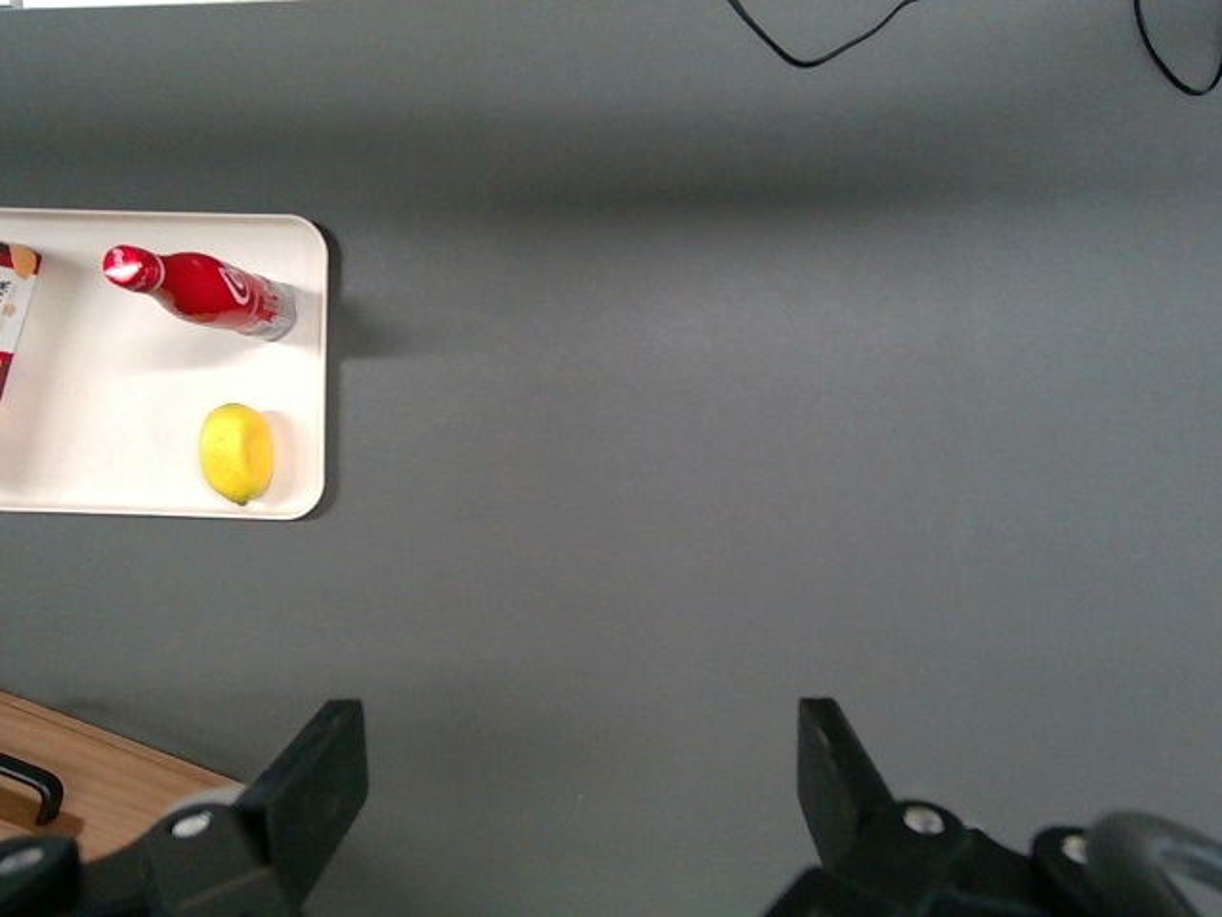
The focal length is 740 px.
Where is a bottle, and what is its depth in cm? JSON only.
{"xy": [205, 291], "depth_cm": 51.9}
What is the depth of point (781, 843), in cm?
65.8
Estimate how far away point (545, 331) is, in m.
0.648
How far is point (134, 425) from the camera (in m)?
0.646
